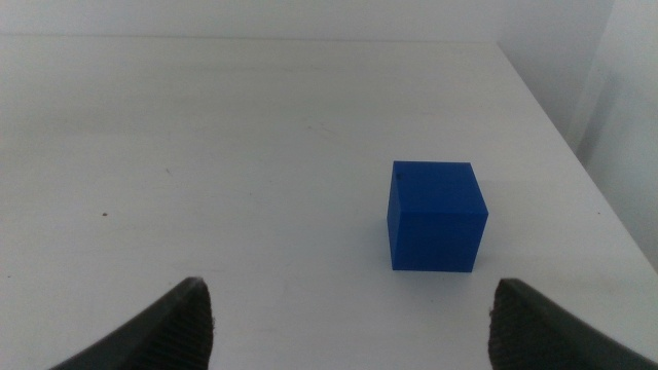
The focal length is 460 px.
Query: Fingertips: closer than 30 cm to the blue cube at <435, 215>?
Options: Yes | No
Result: Yes
